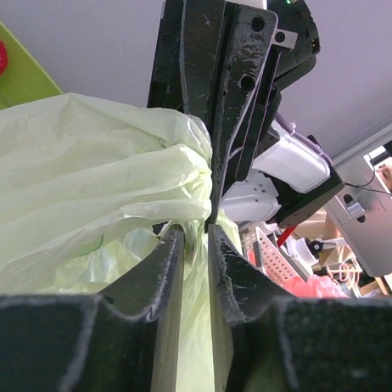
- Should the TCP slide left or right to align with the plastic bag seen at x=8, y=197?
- Going by the photo, left.
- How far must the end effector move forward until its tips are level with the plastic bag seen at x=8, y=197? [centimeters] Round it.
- 3 centimeters forward.
